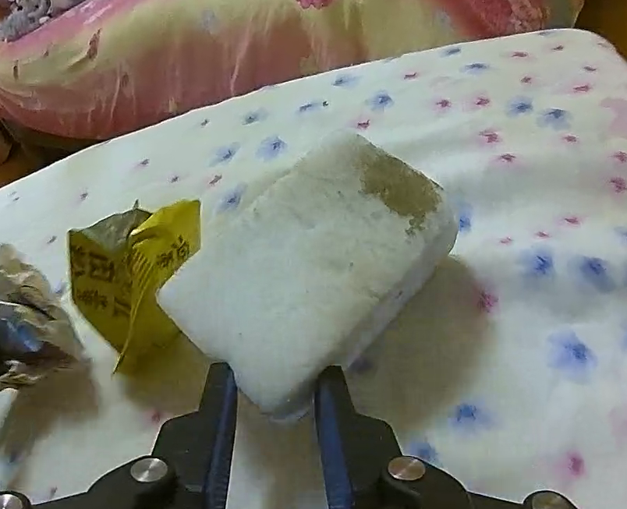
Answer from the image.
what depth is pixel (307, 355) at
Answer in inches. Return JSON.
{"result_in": 4.4}
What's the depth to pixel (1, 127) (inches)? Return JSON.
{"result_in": 68.7}
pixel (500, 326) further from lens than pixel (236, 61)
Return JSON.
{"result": false}
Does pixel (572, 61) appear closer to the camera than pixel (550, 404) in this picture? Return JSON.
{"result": false}
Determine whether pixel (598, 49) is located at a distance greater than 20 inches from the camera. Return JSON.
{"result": false}
